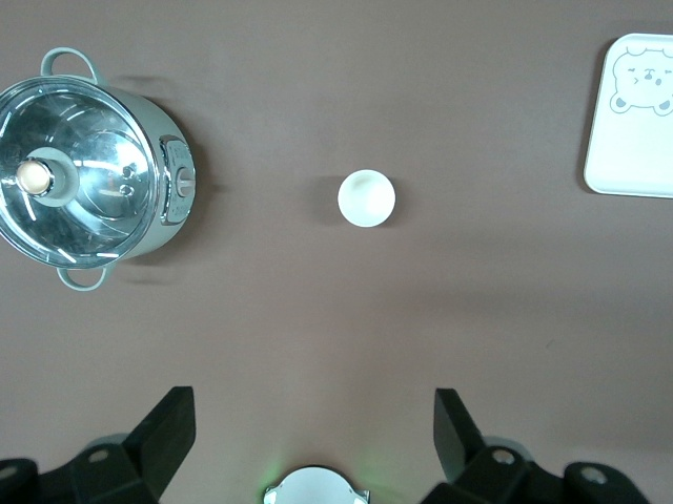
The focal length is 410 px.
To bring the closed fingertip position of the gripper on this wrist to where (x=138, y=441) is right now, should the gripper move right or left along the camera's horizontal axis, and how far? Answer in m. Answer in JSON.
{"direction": "left", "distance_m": 0.048}

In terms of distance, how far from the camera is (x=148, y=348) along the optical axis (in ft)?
2.312

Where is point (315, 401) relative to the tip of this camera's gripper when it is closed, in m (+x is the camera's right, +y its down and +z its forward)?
(-0.031, 0.191, 0.545)

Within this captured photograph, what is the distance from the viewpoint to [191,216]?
65.5 cm

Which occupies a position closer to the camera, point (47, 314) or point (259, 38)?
point (259, 38)

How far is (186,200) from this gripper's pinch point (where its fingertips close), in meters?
0.481

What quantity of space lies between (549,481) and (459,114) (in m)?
0.582

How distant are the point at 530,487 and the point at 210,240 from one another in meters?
0.624

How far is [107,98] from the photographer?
0.494 metres

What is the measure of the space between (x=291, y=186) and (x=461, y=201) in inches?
10.38

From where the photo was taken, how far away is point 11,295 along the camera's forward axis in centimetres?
69.6

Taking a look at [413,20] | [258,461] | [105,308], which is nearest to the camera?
[413,20]

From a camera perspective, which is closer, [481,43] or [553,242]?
[481,43]

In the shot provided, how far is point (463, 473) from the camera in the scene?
0.106 m

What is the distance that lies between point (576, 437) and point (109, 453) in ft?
2.624

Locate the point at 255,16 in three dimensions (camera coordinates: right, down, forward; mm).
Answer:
(-124, -351, 590)

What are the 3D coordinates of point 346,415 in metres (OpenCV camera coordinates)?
(0.012, 0.278, 0.712)

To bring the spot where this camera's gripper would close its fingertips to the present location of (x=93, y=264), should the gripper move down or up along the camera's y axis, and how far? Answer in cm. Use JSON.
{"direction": "up", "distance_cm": 5.2}

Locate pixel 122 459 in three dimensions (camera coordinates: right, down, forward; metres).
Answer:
(-0.059, 0.055, 0.109)

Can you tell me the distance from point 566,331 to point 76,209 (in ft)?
2.556

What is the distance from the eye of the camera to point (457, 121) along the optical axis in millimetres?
606

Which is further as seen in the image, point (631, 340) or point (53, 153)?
point (631, 340)

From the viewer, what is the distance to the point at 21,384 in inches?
28.74

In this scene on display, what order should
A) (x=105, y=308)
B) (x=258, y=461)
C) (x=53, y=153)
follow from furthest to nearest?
(x=258, y=461) → (x=105, y=308) → (x=53, y=153)

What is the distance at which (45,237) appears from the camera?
54.7 centimetres

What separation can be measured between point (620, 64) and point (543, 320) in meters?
0.395

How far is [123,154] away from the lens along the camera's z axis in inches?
23.25
